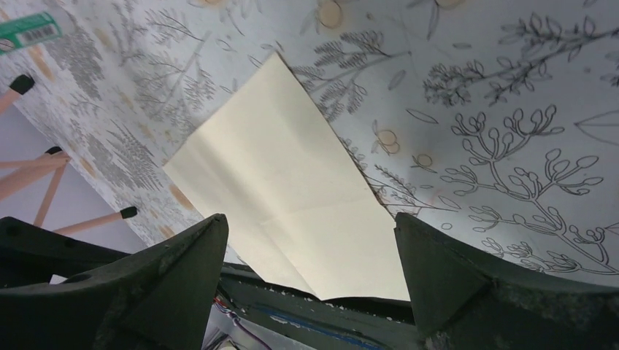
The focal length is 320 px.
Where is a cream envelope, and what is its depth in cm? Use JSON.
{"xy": [260, 168], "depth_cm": 23.5}
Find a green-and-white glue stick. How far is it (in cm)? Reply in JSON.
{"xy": [26, 30], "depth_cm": 24.3}
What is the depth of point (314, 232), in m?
0.248
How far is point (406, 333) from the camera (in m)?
0.260
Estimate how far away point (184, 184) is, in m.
0.352
